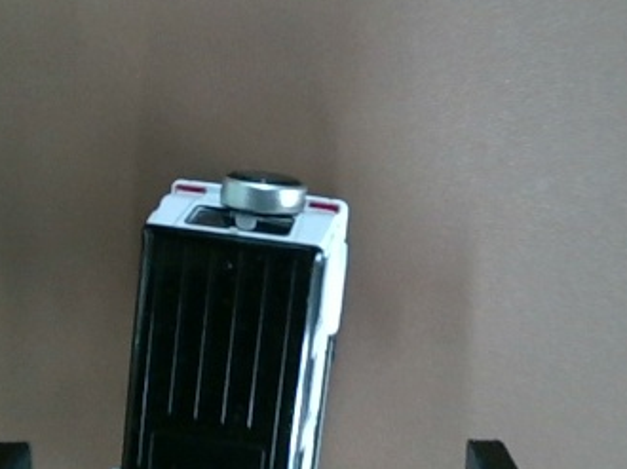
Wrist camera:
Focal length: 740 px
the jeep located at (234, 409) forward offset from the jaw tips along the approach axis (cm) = 0.8
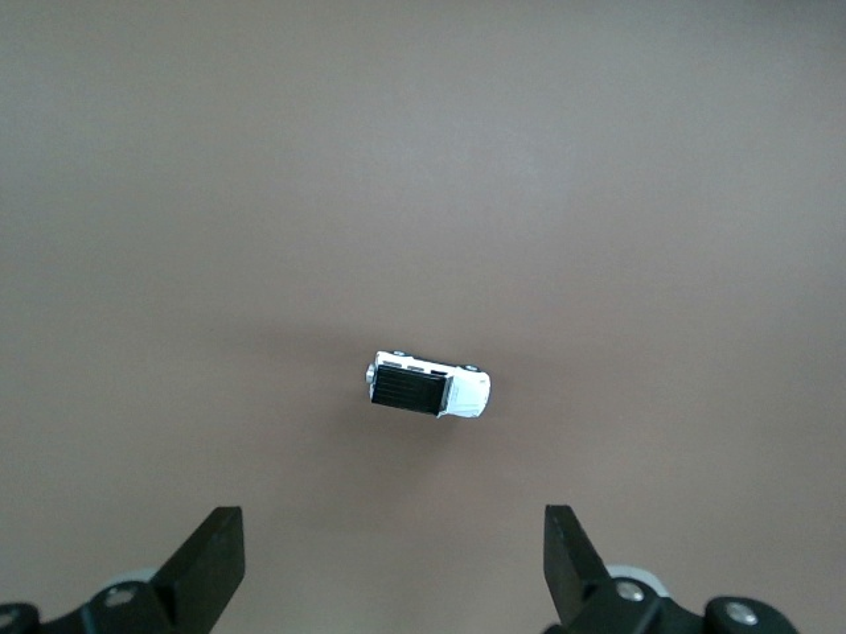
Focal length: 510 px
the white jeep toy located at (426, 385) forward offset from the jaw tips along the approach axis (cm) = 35.6
